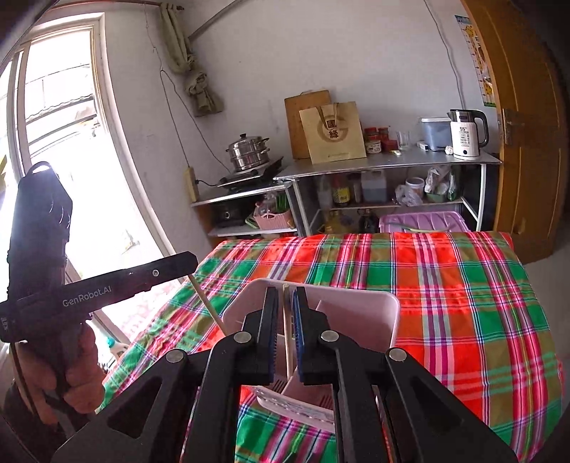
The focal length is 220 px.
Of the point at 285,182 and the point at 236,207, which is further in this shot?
the point at 236,207

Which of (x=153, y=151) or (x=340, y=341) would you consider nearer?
(x=340, y=341)

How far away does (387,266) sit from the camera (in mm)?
371

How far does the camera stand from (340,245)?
1.518 ft

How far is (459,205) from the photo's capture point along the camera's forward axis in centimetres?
103.9

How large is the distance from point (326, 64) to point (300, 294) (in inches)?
58.92

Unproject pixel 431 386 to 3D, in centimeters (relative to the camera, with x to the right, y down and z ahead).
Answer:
(4.7, 4.7, 4.5)

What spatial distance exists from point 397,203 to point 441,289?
3.529 ft

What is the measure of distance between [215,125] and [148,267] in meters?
1.714

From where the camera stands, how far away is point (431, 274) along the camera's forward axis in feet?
1.040

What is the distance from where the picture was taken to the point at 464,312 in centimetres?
22.6

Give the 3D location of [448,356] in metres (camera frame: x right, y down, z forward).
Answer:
(0.209, 0.149, 0.187)

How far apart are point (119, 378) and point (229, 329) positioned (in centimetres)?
33.3

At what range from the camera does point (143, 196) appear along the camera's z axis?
3.647ft

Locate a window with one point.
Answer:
(57,142)

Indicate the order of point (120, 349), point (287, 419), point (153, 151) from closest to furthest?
1. point (287, 419)
2. point (120, 349)
3. point (153, 151)

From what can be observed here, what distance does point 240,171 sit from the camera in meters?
1.306

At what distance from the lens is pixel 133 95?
883 millimetres
